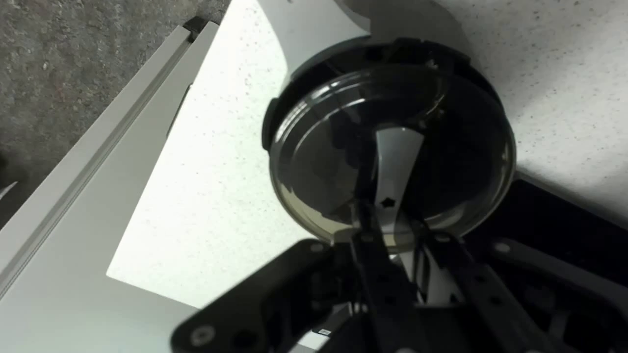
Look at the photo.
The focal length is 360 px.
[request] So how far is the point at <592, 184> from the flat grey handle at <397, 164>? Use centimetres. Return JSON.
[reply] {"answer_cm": 23.7}
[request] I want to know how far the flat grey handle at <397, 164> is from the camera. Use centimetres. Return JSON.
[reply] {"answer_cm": 14.8}
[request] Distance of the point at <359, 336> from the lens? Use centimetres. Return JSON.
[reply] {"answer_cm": 8.5}
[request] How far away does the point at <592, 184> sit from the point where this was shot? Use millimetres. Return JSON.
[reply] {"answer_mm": 290}
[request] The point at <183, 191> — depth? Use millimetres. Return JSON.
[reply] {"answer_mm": 327}
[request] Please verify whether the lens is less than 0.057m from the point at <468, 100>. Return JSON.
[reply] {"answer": false}
